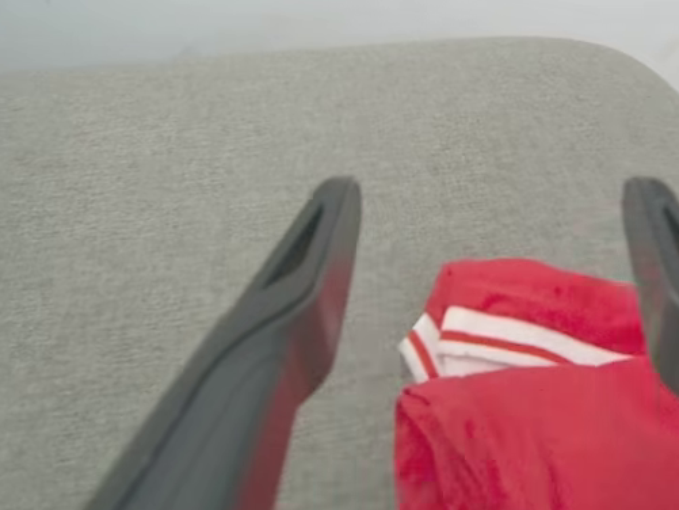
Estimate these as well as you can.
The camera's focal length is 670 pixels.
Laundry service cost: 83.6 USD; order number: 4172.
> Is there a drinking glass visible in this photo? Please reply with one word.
No
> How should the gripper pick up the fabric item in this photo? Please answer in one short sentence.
It should pinch a fold of the fabric gently and lift it slowly.
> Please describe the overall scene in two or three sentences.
A red fabric item with white bands and red stripes lies crumpled or folded on a grey, textured surface with a rounded corner. Two dark gripper fingers extend into view, one on the left and one at the right edge. A pale, plain area is visible beyond the grey surface.
> please estimate depth for the surface at [229, 461]
In centimetres, please.
about 7.1 centimeters
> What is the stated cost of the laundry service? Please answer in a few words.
83.6 USD
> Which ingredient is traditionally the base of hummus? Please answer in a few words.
Chickpeas
> Find the depth of the garment near [541, 493]. In centimetres, please.
about 16.0 centimeters
